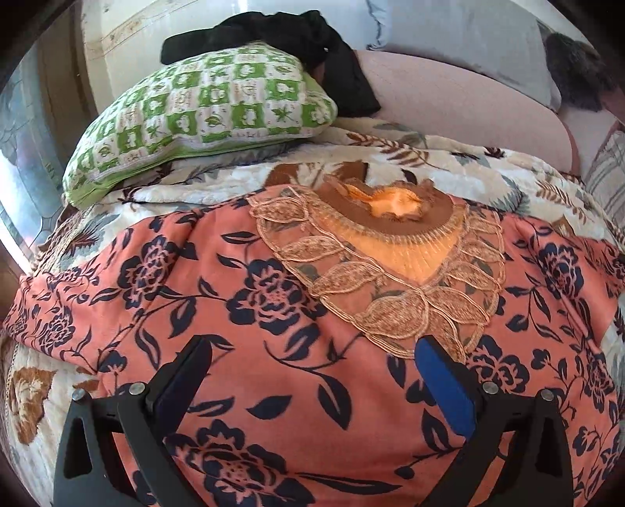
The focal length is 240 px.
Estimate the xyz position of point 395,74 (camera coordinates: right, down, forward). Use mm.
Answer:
(163, -377, 330)

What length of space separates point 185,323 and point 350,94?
0.431m

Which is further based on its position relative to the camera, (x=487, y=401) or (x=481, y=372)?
(x=481, y=372)

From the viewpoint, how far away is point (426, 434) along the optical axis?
9.7 cm

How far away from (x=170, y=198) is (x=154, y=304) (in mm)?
174

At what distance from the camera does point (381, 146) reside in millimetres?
367

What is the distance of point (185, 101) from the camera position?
0.781 ft

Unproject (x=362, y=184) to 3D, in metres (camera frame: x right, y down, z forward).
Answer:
(0.060, -0.098, 0.266)

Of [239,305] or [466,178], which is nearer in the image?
[239,305]

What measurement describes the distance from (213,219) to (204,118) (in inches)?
6.69

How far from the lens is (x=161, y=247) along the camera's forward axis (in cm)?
18.8

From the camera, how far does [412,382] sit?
12.3 cm

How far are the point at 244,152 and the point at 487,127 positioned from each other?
1.614ft

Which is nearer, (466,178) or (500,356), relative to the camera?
(500,356)

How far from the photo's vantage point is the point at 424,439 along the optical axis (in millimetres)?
95

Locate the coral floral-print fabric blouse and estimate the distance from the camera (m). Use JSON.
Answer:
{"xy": [273, 312], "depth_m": 0.157}

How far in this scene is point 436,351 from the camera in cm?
8.8

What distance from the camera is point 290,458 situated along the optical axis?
0.094 metres
